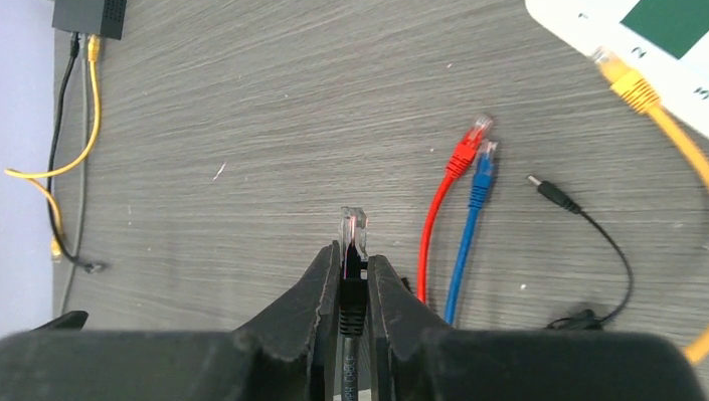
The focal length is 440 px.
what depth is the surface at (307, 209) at 14.6 inches
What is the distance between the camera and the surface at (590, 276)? 9.4 inches
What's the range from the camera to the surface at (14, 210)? 27.5 inches
